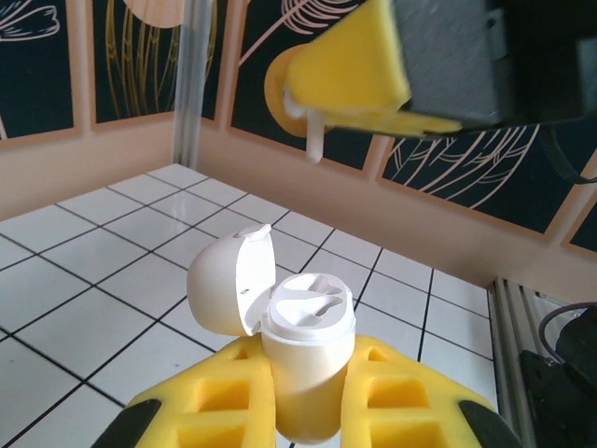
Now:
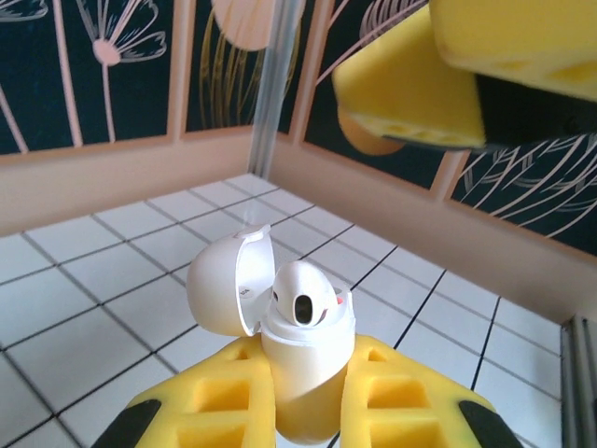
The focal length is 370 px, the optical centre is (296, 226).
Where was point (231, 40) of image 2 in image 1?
[140, 16]
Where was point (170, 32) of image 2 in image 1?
[63, 6]
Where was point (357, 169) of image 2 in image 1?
[289, 153]
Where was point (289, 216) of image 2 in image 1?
[223, 206]
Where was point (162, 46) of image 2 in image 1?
[55, 22]
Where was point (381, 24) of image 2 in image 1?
[303, 1]
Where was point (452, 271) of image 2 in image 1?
[389, 248]
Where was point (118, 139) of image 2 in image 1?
[10, 135]
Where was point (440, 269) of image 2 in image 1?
[378, 247]
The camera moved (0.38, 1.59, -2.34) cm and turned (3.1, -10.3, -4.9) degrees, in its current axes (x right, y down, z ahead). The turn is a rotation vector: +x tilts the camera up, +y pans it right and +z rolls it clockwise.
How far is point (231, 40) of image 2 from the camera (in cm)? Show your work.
Match in image 1: (140, 16)
Lens distortion: small
Without the rotation = (140, 16) rotated by (-3.1, 10.3, 4.9) degrees = (233, 43)
Shift in y = 43 − 40 = 3 px, too small to triangulate
Depth by eye ≈ 71.1 cm
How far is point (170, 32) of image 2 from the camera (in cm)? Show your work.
Match in image 1: (63, 6)
Lens distortion: small
Without the rotation = (63, 6) rotated by (-3.1, 10.3, 4.9) degrees = (168, 35)
Shift in y = 35 − 32 = 3 px, too small to triangulate
Depth by eye ≈ 59.8 cm
